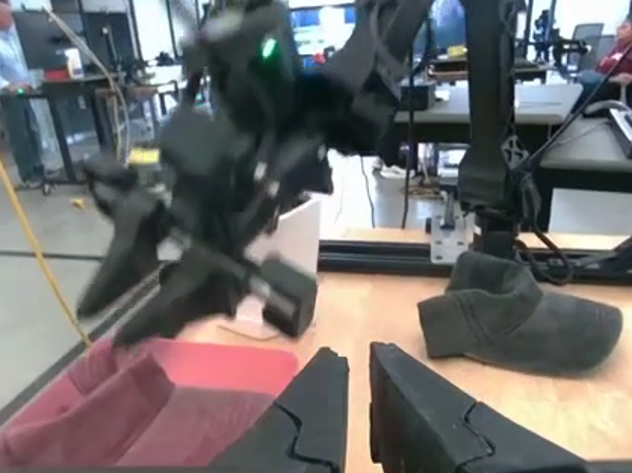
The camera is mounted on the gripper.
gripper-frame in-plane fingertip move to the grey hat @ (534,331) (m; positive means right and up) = (+0.21, -0.16)
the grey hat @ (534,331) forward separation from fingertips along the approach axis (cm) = 33
